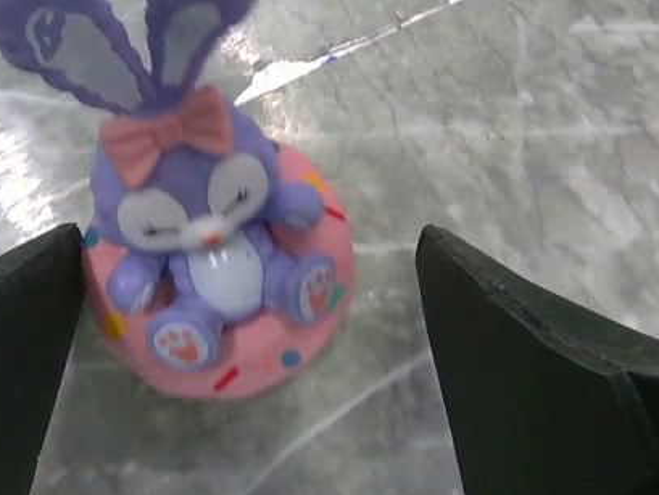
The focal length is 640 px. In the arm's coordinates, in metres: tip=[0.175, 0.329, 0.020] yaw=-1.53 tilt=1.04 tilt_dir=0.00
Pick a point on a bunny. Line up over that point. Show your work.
Bunny: at (189, 189)
Spot straight below the gripper: (249, 241)
Error right in the image ≈ -0.012 m
Error up in the image ≈ 0.007 m
Image right, in the arm's axes = (cos(yaw), sin(yaw)) = (cos(-1.53), sin(-1.53)) = (0.041, -0.999)
Image up, in the arm's axes = (-sin(yaw), cos(yaw)) = (0.999, 0.041)
Move = error right · image right + error up · image up = -0.012 · (0.041, -0.999) + 0.007 · (0.999, 0.041) = (0.007, 0.012) m
Target = tip + move = (0.175, 0.329) + (0.007, 0.012) = (0.182, 0.341) m
Length of the move = √(0.007² + 0.012²) = 0.014 m
Lined up already (within 0.02 m)? 0.014 < 0.02, so yes
